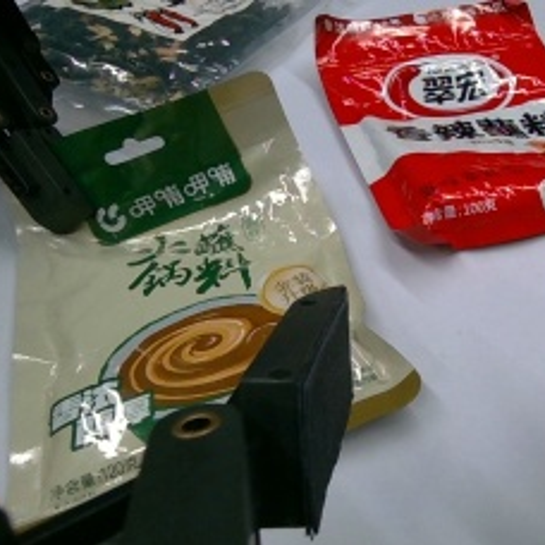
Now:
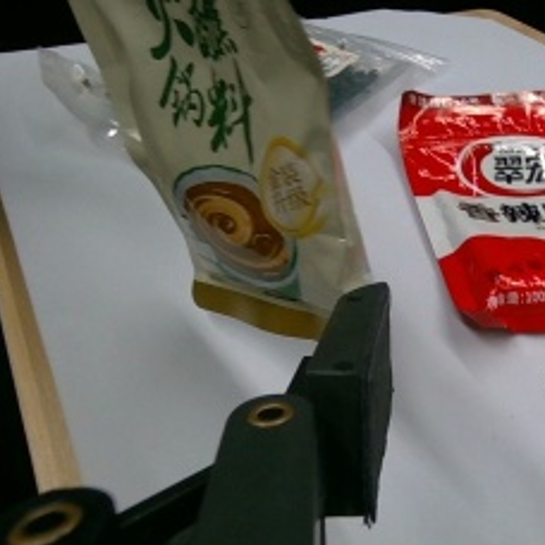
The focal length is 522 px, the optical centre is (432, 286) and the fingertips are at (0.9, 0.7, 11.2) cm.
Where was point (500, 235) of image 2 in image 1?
[432, 152]
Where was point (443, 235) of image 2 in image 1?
[373, 160]
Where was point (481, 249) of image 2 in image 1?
[412, 167]
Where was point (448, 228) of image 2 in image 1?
[377, 153]
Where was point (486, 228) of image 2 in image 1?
[417, 147]
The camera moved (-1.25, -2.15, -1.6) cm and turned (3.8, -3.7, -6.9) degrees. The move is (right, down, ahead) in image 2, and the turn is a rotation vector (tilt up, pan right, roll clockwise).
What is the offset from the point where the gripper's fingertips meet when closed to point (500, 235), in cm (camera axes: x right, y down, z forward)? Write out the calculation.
Same point in image 1: (432, 152)
Lens distortion: small
With the camera's turn undone = (432, 152) rotated by (-3.8, 3.7, 6.9) degrees = (479, 191)
Parallax in y = 191 - 235 = -44 px
Pixels from centre = 191 - 286 = -95 px
Depth = (focal length × move down - pixels from centre × move ahead) / parallax = (522 × (-2.15) - (-95) × (-1.6)) / (-44) = (-1122.3 - 152) / (-44) = -1274.3 / (-44) = 29.0 cm
Right of the camera = (x - centre x) × depth / focal length = (500 - 432) × 29.0 / 522 = 3.8 cm
Down from the camera = (y - centre y) × depth / focal length = (235 - 286) × 29.0 / 522 = -2.8 cm
From the fingertips = (right, down, depth) - fingertips = (3.8, -2.8, 29.0) - (0.9, 0.7, 11.2) = (2.9, -3.5, 17.8) cm
If I closed now, would that point be between the fingertips? no
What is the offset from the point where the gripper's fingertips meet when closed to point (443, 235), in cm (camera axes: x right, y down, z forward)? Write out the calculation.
Same point in image 1: (373, 160)
Lens distortion: small
With the camera's turn undone = (373, 160) rotated by (-3.8, 3.7, 6.9) degrees = (421, 192)
Parallax in y = 192 - 235 = -43 px
Pixels from centre = 192 - 286 = -94 px
Depth = (focal length × move down - pixels from centre × move ahead) / parallax = (522 × (-2.15) - (-94) × (-1.6)) / (-43) = (-1122.3 - 150.4) / (-43) = -1272.7 / (-43) = 29.6 cm
Right of the camera = (x - centre x) × depth / focal length = (443 - 432) × 29.6 / 522 = 0.6 cm
Down from the camera = (y - centre y) × depth / focal length = (235 - 286) × 29.6 / 522 = -2.9 cm
From the fingertips = (right, down, depth) - fingertips = (0.6, -2.9, 29.6) - (0.9, 0.7, 11.2) = (-0.3, -3.6, 18.4) cm
If I closed now, would that point be between the fingertips? no
